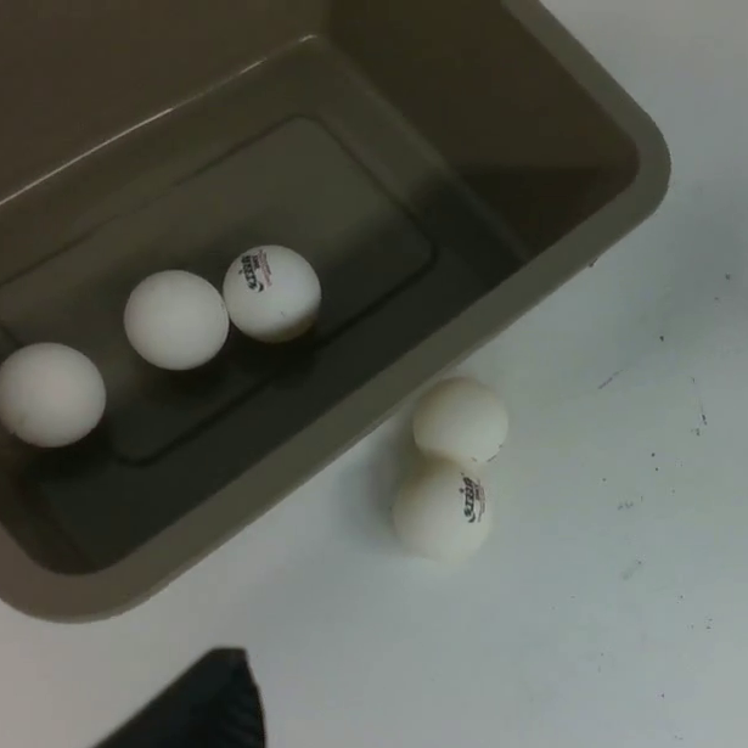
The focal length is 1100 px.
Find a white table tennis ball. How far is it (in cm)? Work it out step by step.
Position in the image: (48, 387)
Edges: (49, 343), (49, 446)
Size in pixels = 446 - 343 = 103 px
Real size ~ 3.9 cm
Distance = focal length * real size / size in pixels = 1100 * 3.9 / 103 = 41.7 cm
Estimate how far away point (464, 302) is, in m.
0.510
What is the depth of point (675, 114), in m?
0.583
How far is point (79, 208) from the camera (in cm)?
48.4
